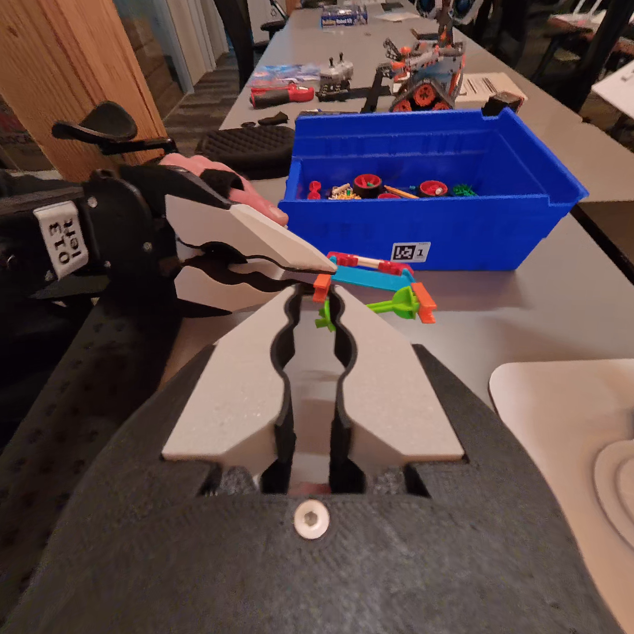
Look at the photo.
What's the camera depth reading for point (171, 245)? In centimetres, please. Reply in plain English.
Estimated at 18.9 cm.
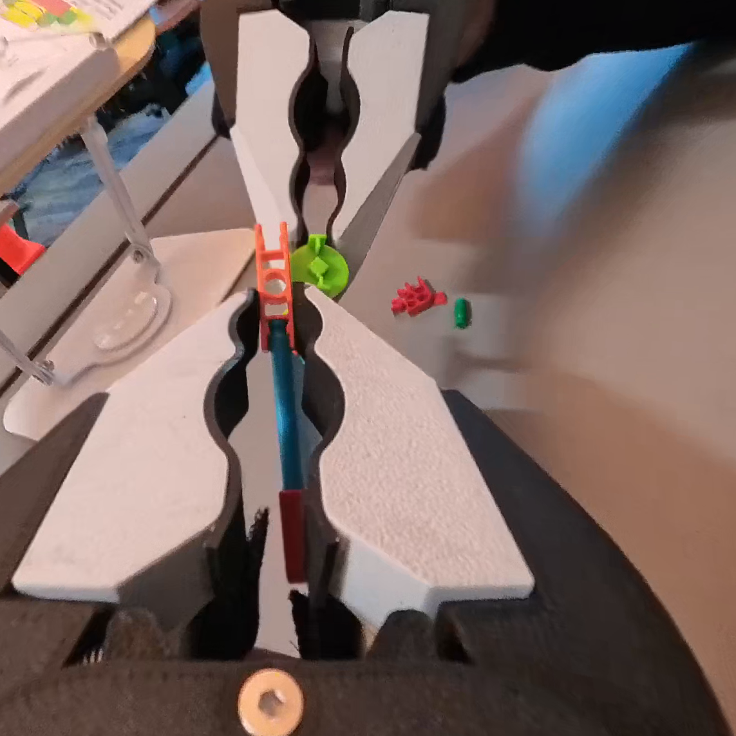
What's the camera depth reading for point (371, 472)? In centimetres, please. Reply in plain English.
Estimated at 8.1 cm.
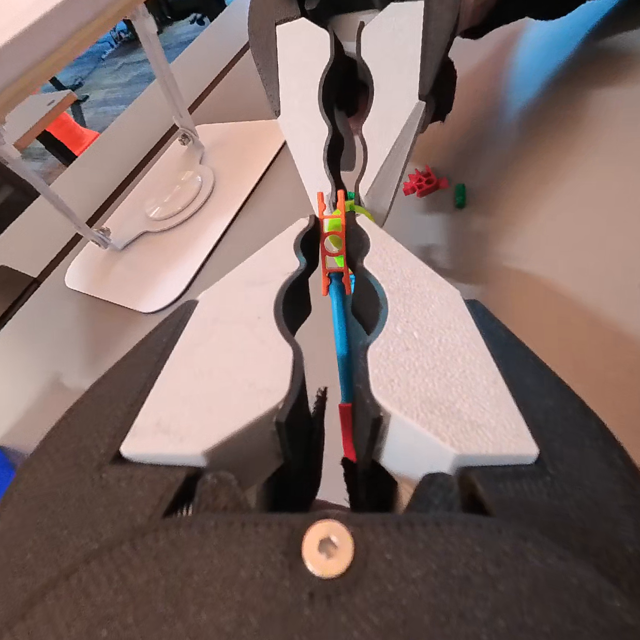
What's the camera depth reading for point (549, 91)? In centimetres, please. Reply in plain English.
Estimated at 27.2 cm.
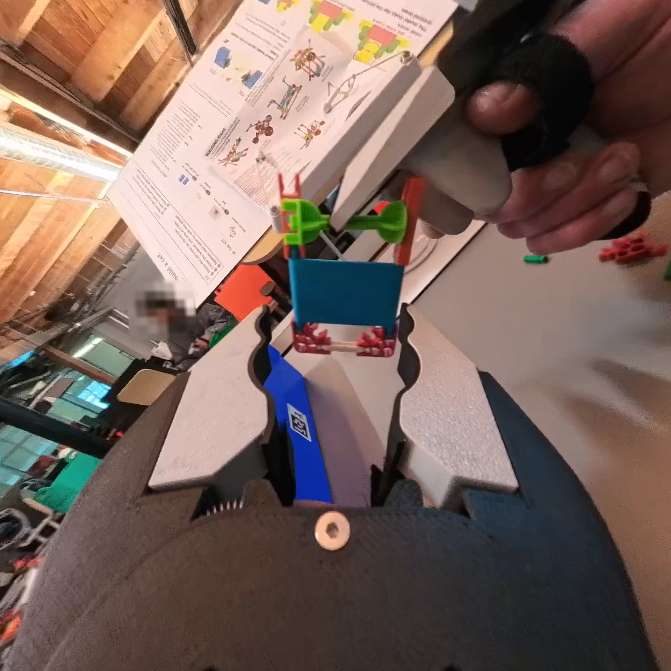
What's the camera depth reading for point (129, 24)? In centimetres, please. Reply in plain English.
Estimated at 311.8 cm.
